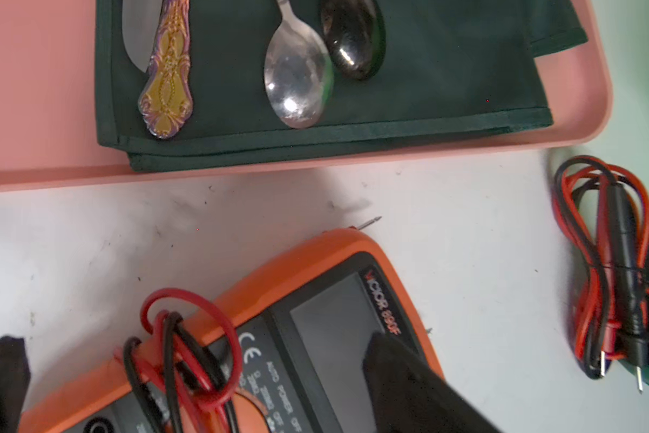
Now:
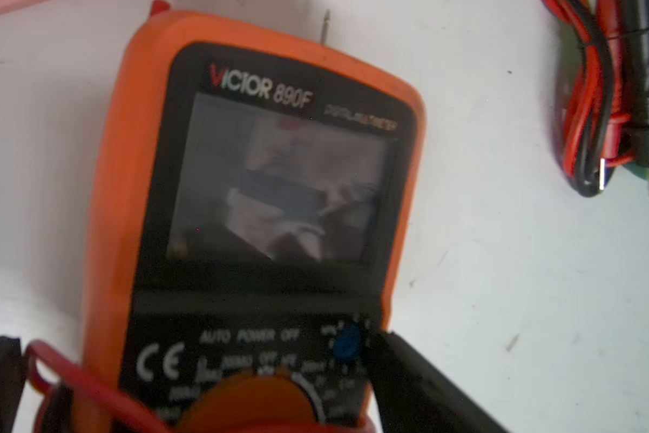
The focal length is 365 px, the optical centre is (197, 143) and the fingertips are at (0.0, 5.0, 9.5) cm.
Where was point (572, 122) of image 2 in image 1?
[580, 318]
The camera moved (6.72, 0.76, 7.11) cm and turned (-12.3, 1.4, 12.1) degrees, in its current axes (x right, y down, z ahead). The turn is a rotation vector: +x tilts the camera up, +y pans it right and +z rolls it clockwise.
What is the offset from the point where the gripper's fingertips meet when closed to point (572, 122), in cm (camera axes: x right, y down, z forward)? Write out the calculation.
Same point in image 1: (580, 318)
Lens distortion: small, but non-square pixels can throw off triangulation
Depth by eye ~ 13.6 cm
Right of the camera ~ 14.1 cm
Down from the camera ~ -0.7 cm
Offset = (right, down, depth) - fingertips = (14.1, -0.7, 13.6) - (0.0, 5.0, 9.5) = (14.1, -5.7, 4.1) cm
Is that point where the fingertips would close? no
